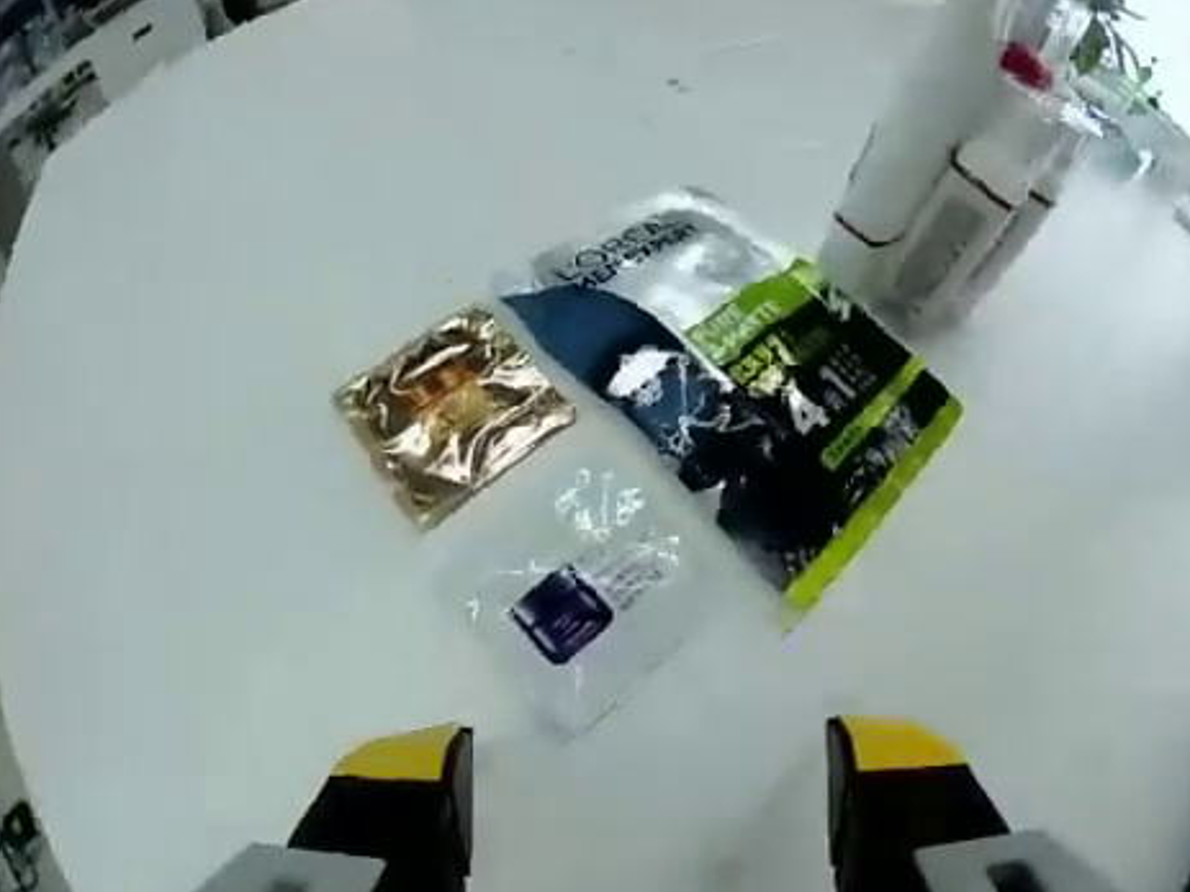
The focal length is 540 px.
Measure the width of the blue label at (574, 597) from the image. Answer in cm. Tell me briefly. Just about 2.3 cm.
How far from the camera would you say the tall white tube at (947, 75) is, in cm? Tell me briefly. 11.3 cm.
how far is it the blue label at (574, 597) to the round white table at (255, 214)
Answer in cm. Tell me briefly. About 24.4 cm.
